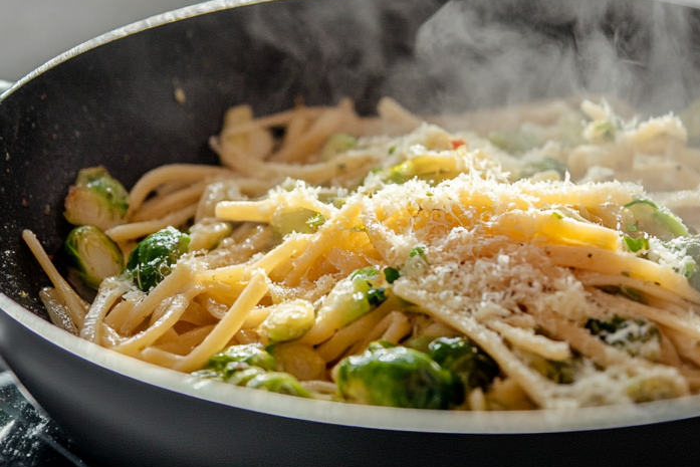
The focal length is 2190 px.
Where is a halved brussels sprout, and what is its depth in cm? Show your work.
Pixel: (396, 379)
Edge pixels: (334, 373), (458, 386)
Apparent span = √((458 - 334)² + (386 - 373)²) = 125 px
Actual span ≈ 3.6 cm
Depth = focal length · actual span / apparent span = 2190 · 3.6 / 125 = 63.1 cm
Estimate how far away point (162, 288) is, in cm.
71.4
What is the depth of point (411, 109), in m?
0.869
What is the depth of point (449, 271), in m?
0.672
